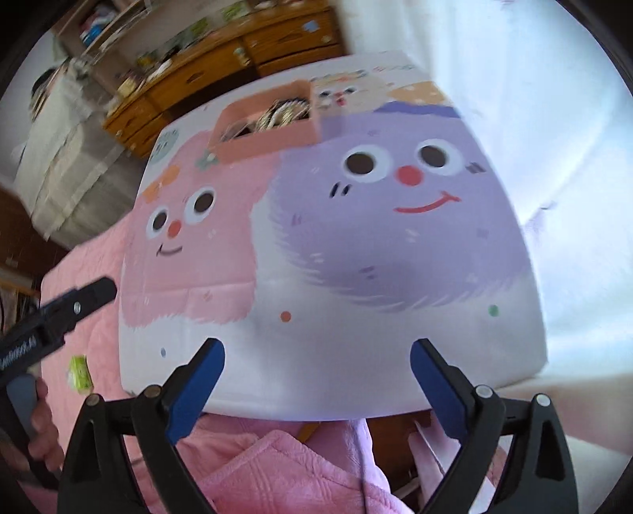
Operator: What's the z-distance of the point at (126, 285) from the camera in centimeters?
Robot: 36.1 centimeters.
Operator: What's the additional depth of the peach-pink tray at (269, 138) compared with the small table at (325, 380) in centimeters?
Robot: 6.9 centimeters.
Operator: the depth at the point at (245, 168) in centimeters?
Robot: 34.3 centimeters.
Operator: For the point at (395, 81) and the point at (290, 323), how much farther from the camera is the first in centimeters?
Robot: 6.4 centimeters.
Operator: Estimate how far from the lens the point at (235, 128) is. Give it in centimeters.
Robot: 35.8 centimeters.
